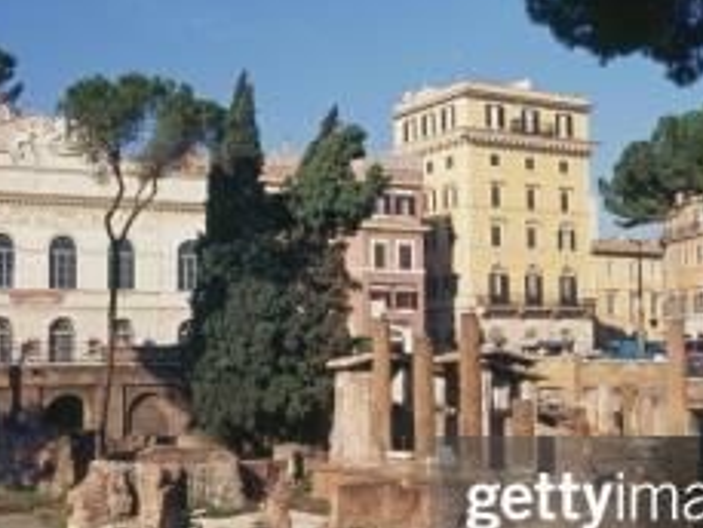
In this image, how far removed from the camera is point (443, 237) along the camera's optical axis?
58.6m

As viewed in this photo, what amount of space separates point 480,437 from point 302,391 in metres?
7.54

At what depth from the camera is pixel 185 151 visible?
37323mm

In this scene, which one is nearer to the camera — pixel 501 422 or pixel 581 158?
pixel 501 422

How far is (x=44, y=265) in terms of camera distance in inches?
1779

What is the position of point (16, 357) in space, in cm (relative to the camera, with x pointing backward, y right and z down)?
(-4391, -1288, 361)

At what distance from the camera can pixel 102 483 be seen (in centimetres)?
1804

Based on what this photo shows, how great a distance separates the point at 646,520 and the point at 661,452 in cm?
228

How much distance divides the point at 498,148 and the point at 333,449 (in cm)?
2883

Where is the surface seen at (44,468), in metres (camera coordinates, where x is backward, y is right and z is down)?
(-30.98, -8.36, 5.56)

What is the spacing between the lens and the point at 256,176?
38.6m

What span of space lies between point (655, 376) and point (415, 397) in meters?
13.0

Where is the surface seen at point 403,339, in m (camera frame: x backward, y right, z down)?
(-53.87, 2.33, 3.50)

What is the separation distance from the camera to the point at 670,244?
2599 inches

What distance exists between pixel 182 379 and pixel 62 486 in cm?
1669

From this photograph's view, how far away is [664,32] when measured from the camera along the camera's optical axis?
44.1 feet

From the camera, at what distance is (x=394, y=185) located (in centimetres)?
5626

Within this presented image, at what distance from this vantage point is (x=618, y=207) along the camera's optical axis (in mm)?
38772

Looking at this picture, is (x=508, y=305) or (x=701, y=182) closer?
(x=701, y=182)

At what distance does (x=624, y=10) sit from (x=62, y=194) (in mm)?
35542
